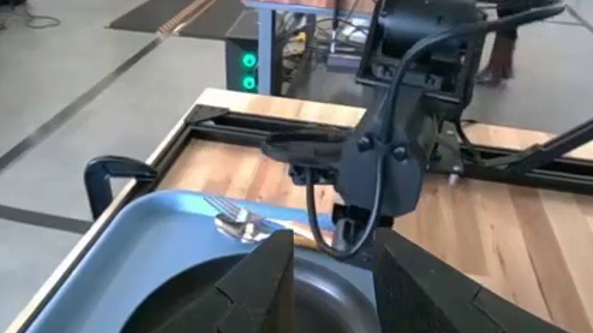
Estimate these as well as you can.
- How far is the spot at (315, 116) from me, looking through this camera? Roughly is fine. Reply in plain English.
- From the lens, the spot at (315, 116) is about 33in away.
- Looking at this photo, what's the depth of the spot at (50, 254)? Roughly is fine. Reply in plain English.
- The range from the camera to the spot at (50, 254) is 65in.
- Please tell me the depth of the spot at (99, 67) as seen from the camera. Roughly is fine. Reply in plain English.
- Seen from the camera, the spot at (99, 67) lies at a depth of 120in.
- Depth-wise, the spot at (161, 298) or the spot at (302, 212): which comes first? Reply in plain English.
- Looking at the spot at (161, 298) and the spot at (302, 212), the camera sits closer to the spot at (161, 298).
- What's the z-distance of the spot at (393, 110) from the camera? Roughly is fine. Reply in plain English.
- The estimated depth of the spot at (393, 110) from the camera is 12in.
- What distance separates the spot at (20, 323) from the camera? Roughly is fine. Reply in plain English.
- From the viewpoint of this photo, the spot at (20, 323) is 17in away.
